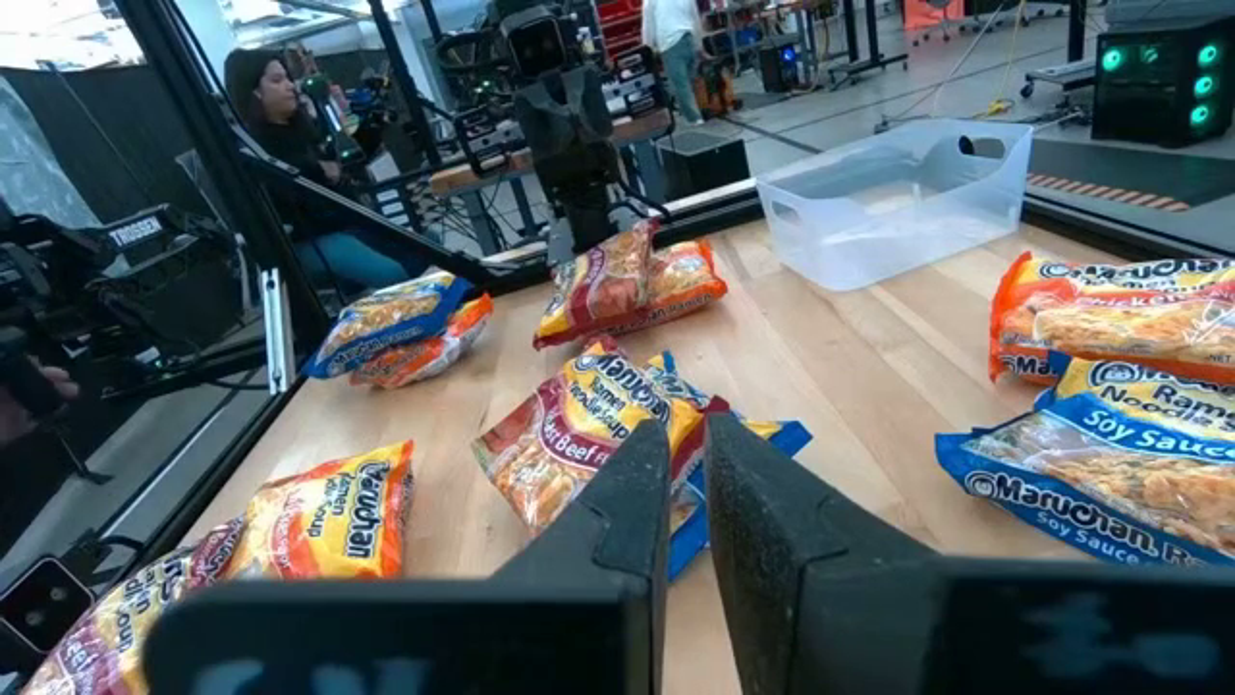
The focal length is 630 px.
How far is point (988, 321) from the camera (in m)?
0.420
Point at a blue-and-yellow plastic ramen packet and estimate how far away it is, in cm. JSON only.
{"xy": [1108, 466], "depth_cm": 25.4}
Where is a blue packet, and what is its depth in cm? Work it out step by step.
Position in the image: (400, 315)
Edge pixels: (319, 349), (470, 286)
Size in the image = sqrt((470 - 319)^2 + (349 - 286)^2) = 164 px
Physical size: about 15.4 cm
Depth = focal length * physical size / size in the image = 630 * 15.4 / 164 = 59.2 cm
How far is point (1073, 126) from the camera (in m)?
3.325
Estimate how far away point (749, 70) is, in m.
5.254
